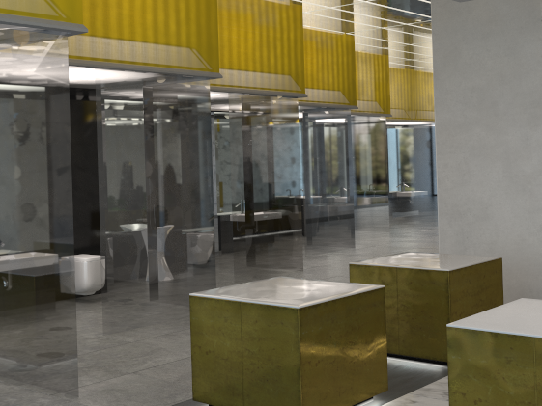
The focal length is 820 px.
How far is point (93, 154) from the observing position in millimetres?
15387

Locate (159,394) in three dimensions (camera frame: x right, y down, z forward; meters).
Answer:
(-1.19, 2.03, 8.74)

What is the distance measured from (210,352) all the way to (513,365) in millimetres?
2880

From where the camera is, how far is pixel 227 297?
791 centimetres

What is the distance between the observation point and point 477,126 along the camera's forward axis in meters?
12.7

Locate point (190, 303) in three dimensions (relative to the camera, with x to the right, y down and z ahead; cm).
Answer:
(-81, 99, 814)

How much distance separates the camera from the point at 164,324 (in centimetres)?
1258

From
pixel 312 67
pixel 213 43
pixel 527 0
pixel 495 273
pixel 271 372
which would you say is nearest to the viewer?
pixel 271 372

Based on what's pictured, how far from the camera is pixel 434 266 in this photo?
1010 cm

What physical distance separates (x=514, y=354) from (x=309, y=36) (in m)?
16.1

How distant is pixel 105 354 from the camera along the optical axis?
10.6 metres

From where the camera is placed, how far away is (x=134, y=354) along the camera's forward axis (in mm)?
10582

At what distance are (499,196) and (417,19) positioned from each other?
9668 millimetres

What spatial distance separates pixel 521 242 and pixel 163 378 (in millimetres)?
5837

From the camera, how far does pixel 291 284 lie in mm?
8763

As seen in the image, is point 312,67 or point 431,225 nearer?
point 312,67

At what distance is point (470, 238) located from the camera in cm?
1292

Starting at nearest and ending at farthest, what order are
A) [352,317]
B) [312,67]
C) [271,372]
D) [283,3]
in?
1. [271,372]
2. [352,317]
3. [283,3]
4. [312,67]

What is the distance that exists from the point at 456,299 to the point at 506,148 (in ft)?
11.2

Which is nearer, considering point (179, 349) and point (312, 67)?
point (179, 349)

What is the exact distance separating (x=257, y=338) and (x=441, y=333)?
3.02 m

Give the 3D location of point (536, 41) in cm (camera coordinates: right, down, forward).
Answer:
(367, -228, 1218)

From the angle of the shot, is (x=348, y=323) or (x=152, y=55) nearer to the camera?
(x=348, y=323)
